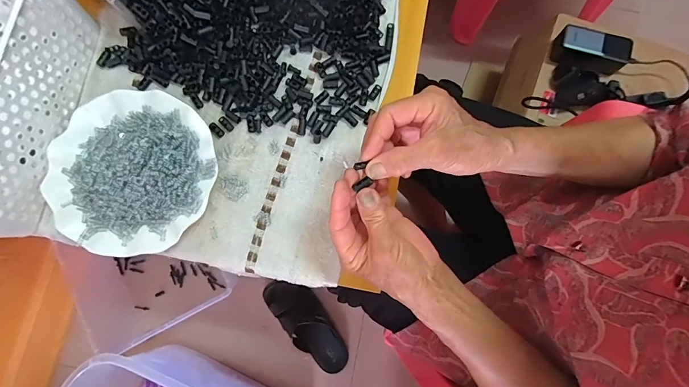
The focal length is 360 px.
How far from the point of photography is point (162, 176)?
1.279 ft

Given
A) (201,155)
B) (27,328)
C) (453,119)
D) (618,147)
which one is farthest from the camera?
(27,328)

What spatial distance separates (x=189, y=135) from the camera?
409mm

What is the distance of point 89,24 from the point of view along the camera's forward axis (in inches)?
17.10

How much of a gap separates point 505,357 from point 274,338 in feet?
2.12

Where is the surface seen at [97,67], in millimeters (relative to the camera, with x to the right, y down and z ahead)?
(-302, -154, 450)

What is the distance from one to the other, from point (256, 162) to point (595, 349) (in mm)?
370

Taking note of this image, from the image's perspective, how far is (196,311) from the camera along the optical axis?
767mm

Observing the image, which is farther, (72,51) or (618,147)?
(72,51)

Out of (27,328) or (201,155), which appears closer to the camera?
(201,155)

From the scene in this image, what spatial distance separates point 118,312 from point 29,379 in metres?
0.22

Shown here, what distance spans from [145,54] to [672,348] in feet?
1.86

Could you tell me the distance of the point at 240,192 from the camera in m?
0.42

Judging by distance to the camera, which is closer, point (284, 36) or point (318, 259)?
point (318, 259)

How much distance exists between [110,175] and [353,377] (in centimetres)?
74.0

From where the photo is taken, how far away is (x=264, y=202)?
16.32 inches

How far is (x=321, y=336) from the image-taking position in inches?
32.75

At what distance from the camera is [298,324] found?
812 mm

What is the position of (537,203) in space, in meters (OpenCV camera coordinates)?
(0.230, 0.012, 0.422)

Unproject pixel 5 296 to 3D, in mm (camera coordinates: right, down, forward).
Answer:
(-661, 203, 717)

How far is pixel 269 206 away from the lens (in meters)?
0.41

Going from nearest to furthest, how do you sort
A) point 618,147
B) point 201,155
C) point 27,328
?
point 618,147
point 201,155
point 27,328

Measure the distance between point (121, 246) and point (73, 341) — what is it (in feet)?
2.27
